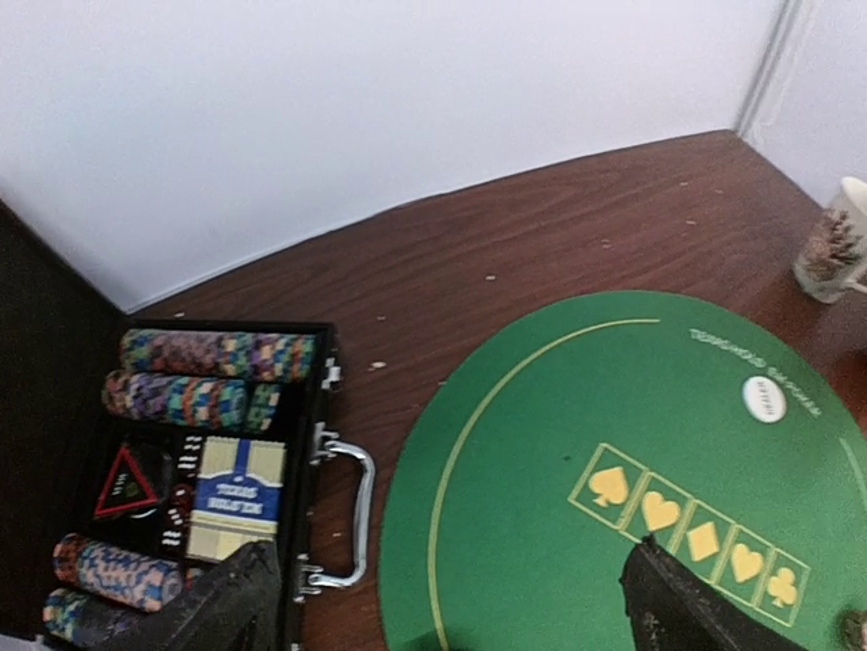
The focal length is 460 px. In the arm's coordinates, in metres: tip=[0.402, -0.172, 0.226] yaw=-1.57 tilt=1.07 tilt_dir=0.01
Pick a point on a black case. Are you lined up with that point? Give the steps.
Black case: at (61, 331)
Spot straight below the gripper: (457, 609)
Gap right in the picture ≈ -0.327 m
Gap up in the picture ≈ 0.160 m
Picture right, in the arm's axes = (cos(yaw), sin(yaw)) = (cos(-1.57), sin(-1.57)) = (0.001, -1.000)
Picture up, in the arm's axes = (-sin(yaw), cos(yaw)) = (1.000, 0.001)
Move = gap right * picture right + gap up * picture up = -0.327 * (0.001, -1.000) + 0.160 * (1.000, 0.001) = (0.160, 0.327) m
Target = tip + move = (0.402, -0.172) + (0.160, 0.327) = (0.562, 0.155) m
Length of the move = sqrt(0.160^2 + 0.327^2) = 0.364 m
Lined up (within 0.02 m)? 0.364 >= 0.02, so no
